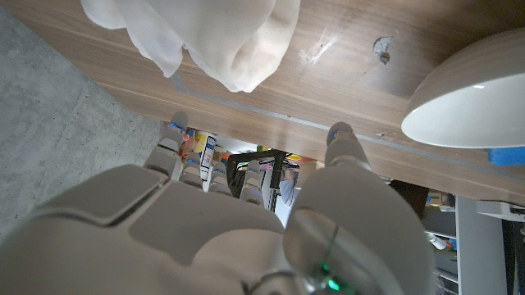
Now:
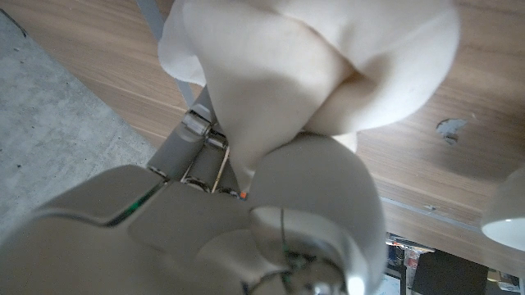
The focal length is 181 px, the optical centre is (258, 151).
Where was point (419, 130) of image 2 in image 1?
[361, 52]
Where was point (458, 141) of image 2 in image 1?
[390, 60]
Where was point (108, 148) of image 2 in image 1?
[77, 107]
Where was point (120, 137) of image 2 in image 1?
[88, 95]
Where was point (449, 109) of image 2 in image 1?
[379, 27]
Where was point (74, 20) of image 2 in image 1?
out of view
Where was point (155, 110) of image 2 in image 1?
[121, 58]
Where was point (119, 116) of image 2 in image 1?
[81, 72]
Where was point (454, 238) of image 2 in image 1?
[401, 163]
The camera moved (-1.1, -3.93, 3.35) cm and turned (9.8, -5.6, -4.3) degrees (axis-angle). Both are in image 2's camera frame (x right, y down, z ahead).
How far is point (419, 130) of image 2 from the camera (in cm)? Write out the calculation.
Match in image 1: (361, 52)
Lens distortion: small, but non-square pixels can throw off triangulation
Depth by eye ≈ 17.1 cm
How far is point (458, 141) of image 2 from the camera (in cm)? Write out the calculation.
Match in image 1: (390, 60)
Lens distortion: small, but non-square pixels can throw off triangulation
Depth by eye ≈ 16.7 cm
